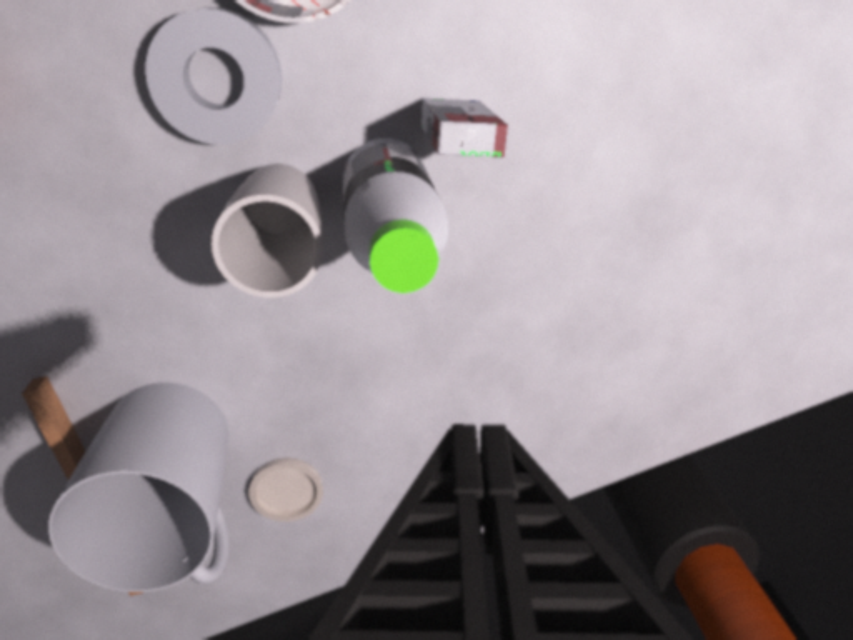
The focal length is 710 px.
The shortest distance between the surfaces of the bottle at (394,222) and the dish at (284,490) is 19 centimeters.
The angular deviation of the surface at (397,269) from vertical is 90 degrees.
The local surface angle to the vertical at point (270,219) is 90 degrees.
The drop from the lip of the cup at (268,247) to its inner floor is 8 centimeters.
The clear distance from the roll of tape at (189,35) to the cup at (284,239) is 2 centimeters.
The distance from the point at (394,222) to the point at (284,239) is 14 centimeters.
